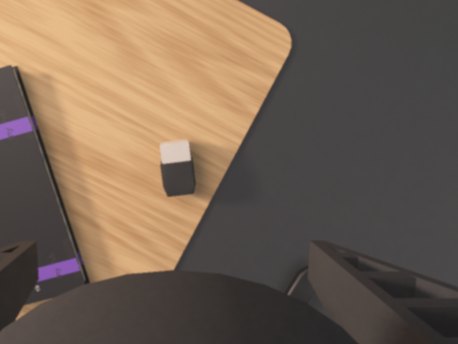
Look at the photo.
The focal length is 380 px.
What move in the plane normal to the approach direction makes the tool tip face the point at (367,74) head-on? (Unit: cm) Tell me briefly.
Move 11.4 centimetres to the right and 5.7 centimetres up.

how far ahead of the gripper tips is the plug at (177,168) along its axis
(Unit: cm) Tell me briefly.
The plug at (177,168) is 9.9 centimetres ahead.

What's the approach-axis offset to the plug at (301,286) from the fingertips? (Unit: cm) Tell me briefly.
Around 11.0 centimetres forward.

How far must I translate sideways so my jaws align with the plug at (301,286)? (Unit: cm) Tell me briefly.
8.0 centimetres to the right, roughly.

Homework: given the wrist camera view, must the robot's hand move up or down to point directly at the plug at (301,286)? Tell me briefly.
The gripper should go down.

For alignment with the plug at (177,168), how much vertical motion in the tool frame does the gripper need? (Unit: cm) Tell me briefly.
0.6 centimetres up in the tool frame.

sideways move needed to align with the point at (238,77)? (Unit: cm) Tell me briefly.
I'd say 3.8 centimetres to the right.

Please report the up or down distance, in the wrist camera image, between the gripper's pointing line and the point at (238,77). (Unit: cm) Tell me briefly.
5.6 centimetres up relative to the gripper axis.

